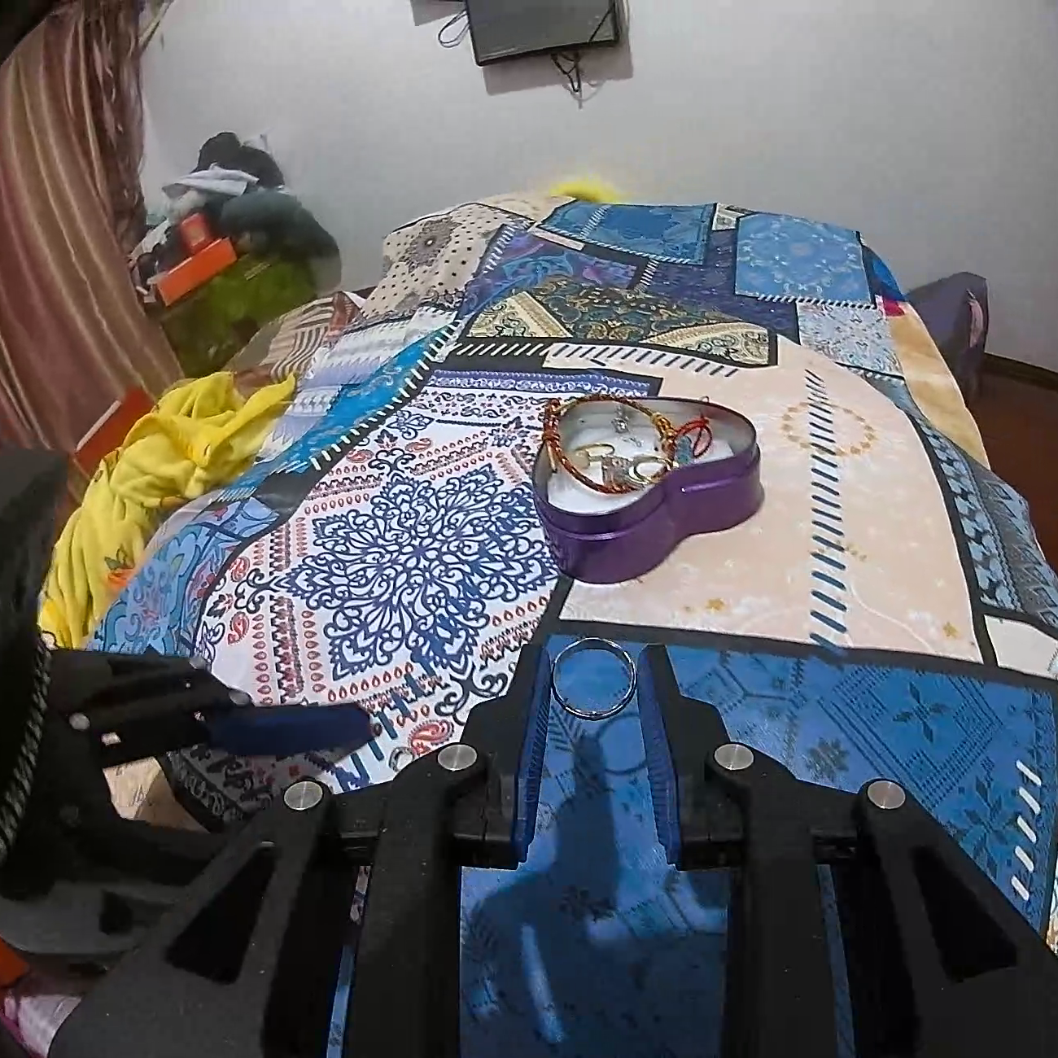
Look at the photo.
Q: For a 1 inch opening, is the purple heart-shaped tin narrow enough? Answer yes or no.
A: no
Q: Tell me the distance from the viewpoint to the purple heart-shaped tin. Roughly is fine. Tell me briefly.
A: 7 inches.
